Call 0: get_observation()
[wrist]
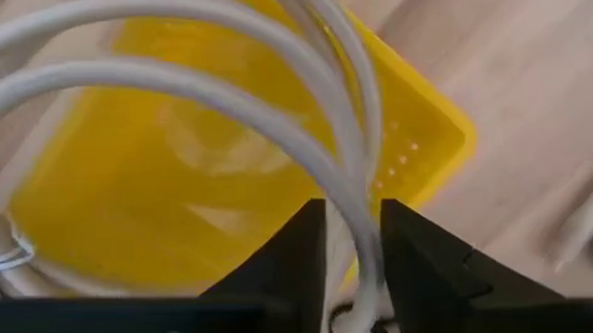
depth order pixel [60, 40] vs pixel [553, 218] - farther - pixel [553, 218]
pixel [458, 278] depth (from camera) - 6.4 cm
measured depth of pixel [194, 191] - 21.5 cm
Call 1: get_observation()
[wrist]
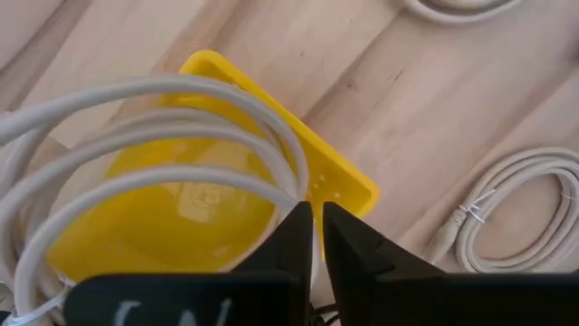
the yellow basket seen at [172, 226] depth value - 21.1 cm
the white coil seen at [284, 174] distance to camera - 14.1 cm
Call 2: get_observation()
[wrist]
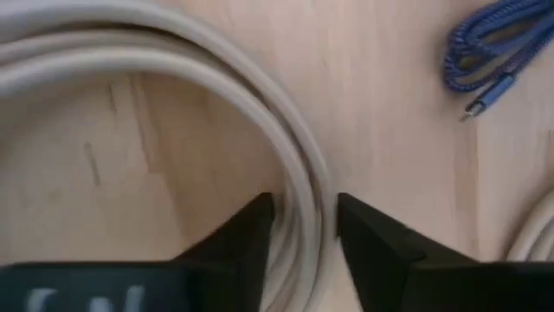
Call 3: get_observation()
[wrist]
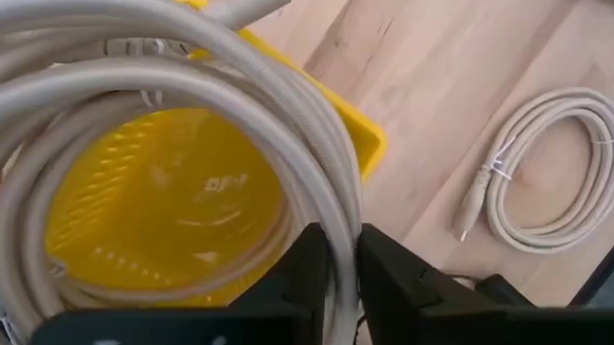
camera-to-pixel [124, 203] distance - 20.7 cm
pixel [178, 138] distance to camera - 20.9 cm
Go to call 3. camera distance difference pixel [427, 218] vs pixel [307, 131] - 18.2 cm
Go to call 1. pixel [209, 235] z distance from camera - 21.9 cm
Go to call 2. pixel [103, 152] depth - 8.9 cm
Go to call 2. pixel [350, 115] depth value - 10.1 cm
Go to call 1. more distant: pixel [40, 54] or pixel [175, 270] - pixel [175, 270]
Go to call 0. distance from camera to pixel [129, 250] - 21.2 cm
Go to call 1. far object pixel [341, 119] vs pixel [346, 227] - pixel [341, 119]
